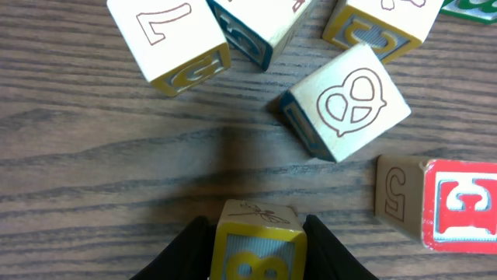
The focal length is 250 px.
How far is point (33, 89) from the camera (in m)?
0.111
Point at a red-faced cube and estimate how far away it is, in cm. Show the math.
Position in the image: (437, 193)
Endpoints: (434, 250), (439, 160)
Apparent size = √((439 - 434)² + (250 - 160)²) = 90 px
Actual size ≈ 3.0 cm
Depth = focal length · actual size / apparent size = 250 · 3.0 / 90 = 8.3 cm
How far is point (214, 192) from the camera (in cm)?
11.1
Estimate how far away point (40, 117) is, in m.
0.110
